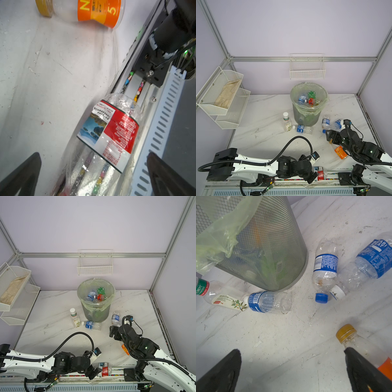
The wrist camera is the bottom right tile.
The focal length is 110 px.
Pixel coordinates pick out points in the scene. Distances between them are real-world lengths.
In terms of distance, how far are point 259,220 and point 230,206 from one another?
5.3cm

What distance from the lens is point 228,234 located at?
0.458ft

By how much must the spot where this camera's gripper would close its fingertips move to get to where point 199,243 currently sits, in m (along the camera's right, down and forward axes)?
(-0.115, -0.107, 0.037)

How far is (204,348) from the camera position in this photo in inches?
17.96

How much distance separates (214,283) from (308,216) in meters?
0.40

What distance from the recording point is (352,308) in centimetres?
26.5

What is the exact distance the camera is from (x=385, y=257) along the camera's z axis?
0.21 m

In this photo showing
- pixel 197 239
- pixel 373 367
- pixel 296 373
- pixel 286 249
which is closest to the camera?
pixel 373 367

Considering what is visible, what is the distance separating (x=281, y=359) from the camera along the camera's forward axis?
0.987ft

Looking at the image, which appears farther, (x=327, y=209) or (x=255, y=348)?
(x=327, y=209)

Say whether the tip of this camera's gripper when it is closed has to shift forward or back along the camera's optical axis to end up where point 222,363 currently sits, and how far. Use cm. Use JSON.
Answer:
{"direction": "back", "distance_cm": 1.9}

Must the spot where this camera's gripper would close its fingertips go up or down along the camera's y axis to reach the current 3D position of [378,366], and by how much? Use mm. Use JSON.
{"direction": "down", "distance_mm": 59}

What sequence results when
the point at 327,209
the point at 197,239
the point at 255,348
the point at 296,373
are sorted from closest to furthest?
the point at 197,239 → the point at 296,373 → the point at 255,348 → the point at 327,209

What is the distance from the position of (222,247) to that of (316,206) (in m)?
0.42

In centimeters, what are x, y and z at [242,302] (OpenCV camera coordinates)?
(-18.0, 2.7, 38.4)

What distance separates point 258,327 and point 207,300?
0.17 meters

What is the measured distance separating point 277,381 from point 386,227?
0.47 metres

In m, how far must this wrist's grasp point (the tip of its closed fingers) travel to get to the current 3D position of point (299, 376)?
0.22

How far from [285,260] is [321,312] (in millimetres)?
154

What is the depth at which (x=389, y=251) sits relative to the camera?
21.4cm

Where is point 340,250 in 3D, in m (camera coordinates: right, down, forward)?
(0.134, -0.120, 0.322)

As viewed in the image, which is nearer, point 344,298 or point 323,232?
point 344,298

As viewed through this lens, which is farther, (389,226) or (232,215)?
(389,226)

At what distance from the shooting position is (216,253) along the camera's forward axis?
0.492 ft

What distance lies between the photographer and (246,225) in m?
0.15

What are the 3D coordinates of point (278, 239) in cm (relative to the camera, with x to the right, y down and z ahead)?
(-3.2, -10.4, 22.2)

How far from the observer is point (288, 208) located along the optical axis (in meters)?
0.23
